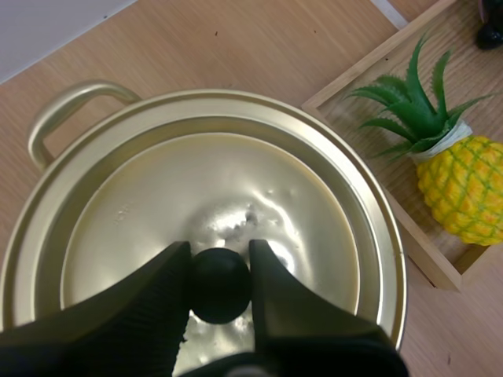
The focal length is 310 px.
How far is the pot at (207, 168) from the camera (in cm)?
13.8
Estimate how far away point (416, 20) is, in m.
0.229
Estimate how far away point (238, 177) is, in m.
0.143
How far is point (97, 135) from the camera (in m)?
0.135
